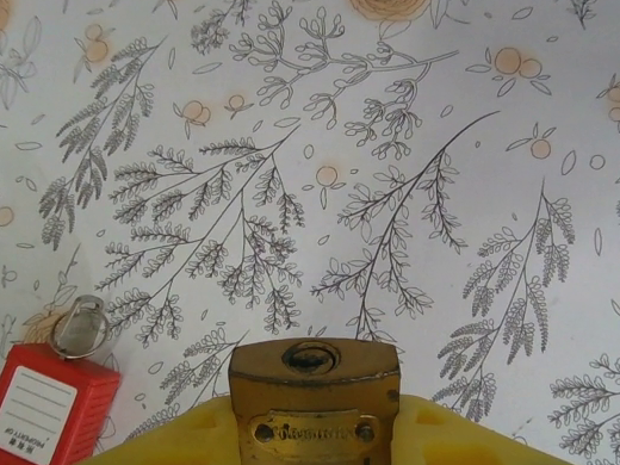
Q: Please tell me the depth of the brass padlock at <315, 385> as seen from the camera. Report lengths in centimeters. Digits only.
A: 7.9
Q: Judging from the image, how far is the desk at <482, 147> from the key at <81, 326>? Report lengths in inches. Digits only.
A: 7.3
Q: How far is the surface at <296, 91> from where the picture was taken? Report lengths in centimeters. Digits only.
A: 21.1
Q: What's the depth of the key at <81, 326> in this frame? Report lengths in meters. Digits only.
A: 0.194
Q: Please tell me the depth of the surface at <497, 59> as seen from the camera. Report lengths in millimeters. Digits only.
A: 206
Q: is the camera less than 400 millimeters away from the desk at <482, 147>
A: Yes
